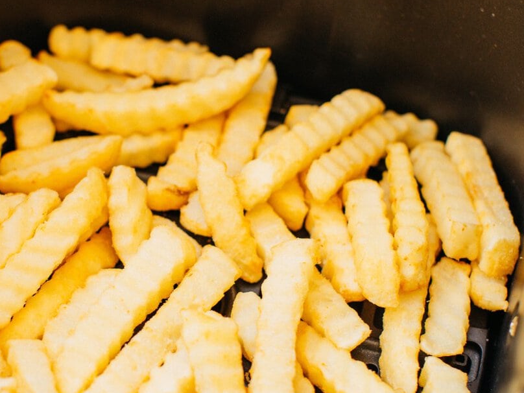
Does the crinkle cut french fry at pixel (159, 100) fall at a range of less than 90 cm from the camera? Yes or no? Yes
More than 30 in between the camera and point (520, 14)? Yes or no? No
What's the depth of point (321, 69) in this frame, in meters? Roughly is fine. 0.61 m
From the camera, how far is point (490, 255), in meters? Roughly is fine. 0.54 m
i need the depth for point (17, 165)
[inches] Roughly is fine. 22 in
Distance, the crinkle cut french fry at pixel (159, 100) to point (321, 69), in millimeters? 77 mm
